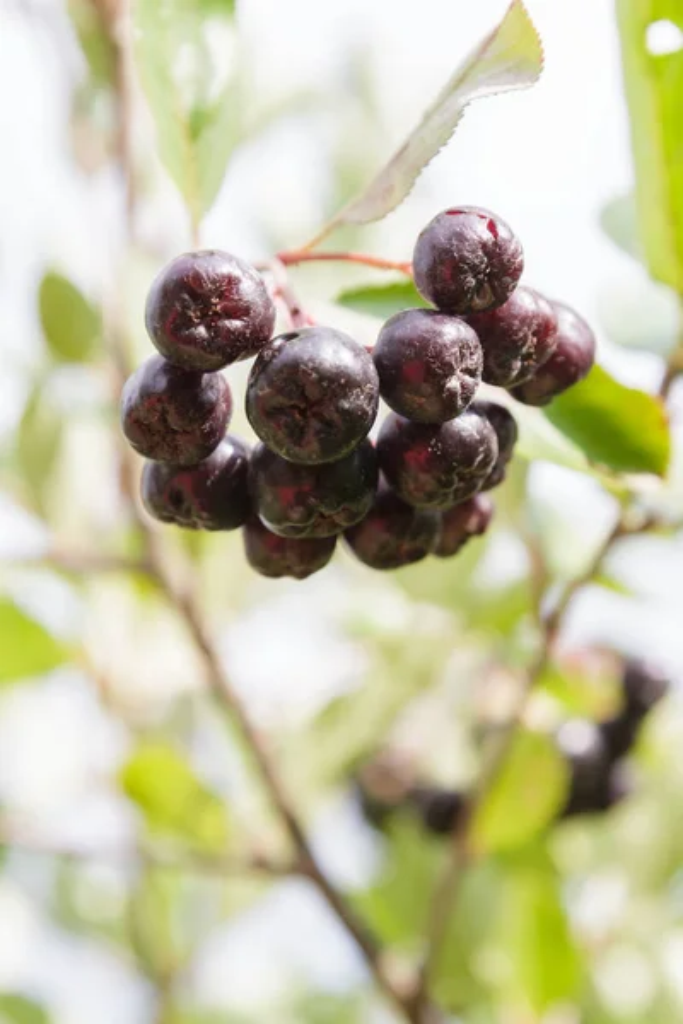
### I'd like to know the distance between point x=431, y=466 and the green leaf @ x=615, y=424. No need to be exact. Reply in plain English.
A straight line from point x=431, y=466 to the green leaf @ x=615, y=424 would be 26 mm long.

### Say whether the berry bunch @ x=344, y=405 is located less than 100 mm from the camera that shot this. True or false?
False

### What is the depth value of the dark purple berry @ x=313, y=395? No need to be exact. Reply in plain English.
The dark purple berry @ x=313, y=395 lies at roughly 140 mm from the camera.

